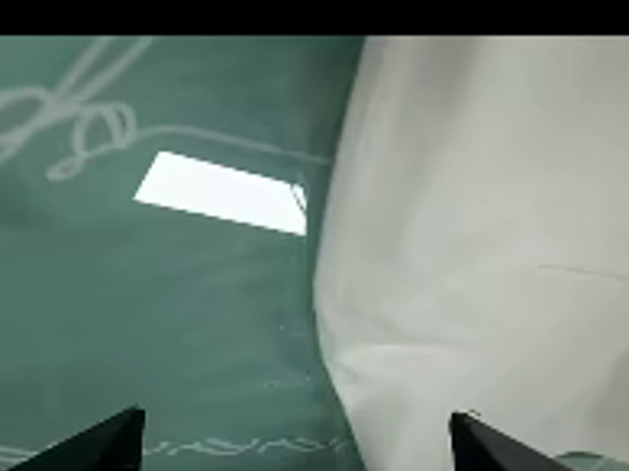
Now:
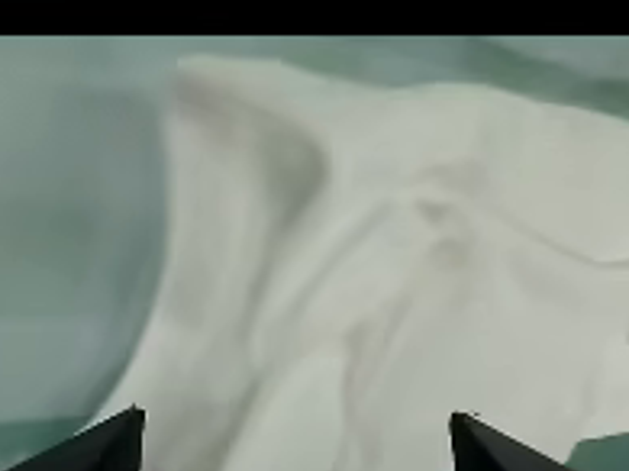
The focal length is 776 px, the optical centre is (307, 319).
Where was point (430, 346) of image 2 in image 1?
out of view
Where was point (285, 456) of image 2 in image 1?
out of view
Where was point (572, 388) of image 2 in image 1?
out of view
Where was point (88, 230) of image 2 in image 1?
out of view
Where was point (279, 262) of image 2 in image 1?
out of view
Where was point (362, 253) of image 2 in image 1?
out of view
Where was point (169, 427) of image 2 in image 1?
out of view
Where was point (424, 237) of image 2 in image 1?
out of view
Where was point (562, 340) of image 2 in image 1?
out of view
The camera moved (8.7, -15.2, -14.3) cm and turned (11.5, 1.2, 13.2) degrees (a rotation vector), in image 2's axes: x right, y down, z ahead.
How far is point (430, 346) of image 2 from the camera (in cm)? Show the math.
Match in image 1: out of view, so can't triangulate
Estimated depth ≈ 34.6 cm
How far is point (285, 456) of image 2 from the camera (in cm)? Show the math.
Match in image 1: out of view, so can't triangulate
Estimated depth ≈ 33.1 cm
